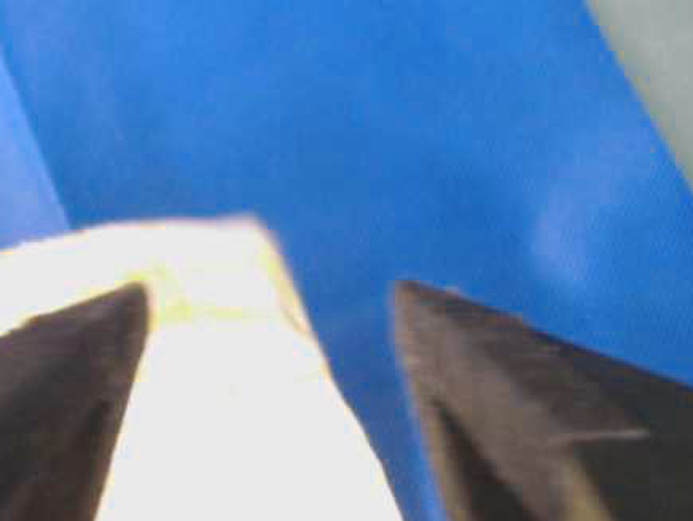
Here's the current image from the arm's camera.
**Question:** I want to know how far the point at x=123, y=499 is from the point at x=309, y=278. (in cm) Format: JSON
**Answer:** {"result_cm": 7.0}

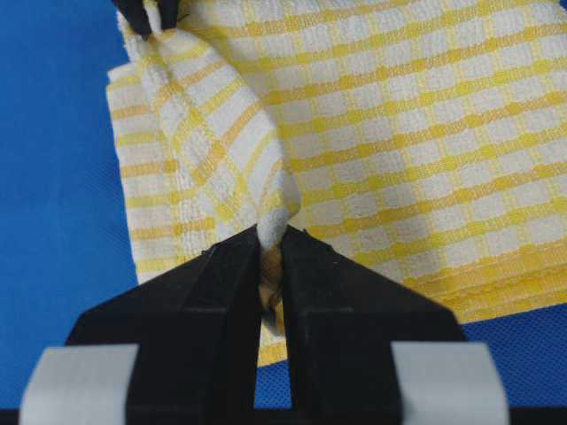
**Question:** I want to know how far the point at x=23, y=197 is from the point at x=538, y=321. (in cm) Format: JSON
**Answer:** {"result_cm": 21.2}

